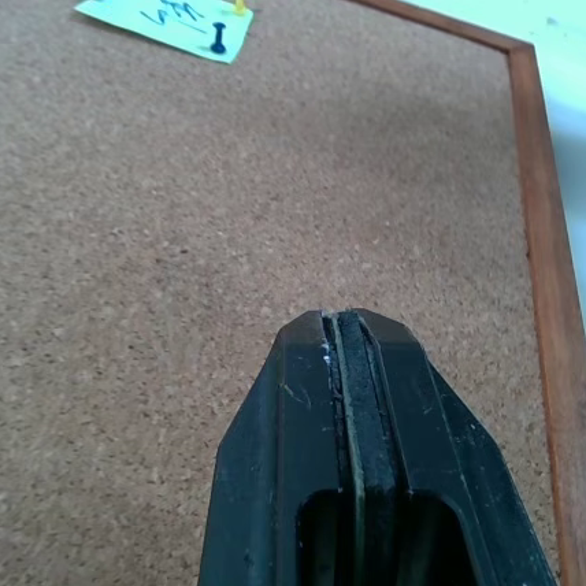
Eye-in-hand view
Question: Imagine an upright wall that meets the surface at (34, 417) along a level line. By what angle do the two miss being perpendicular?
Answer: 1°

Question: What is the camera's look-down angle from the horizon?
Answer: 52°

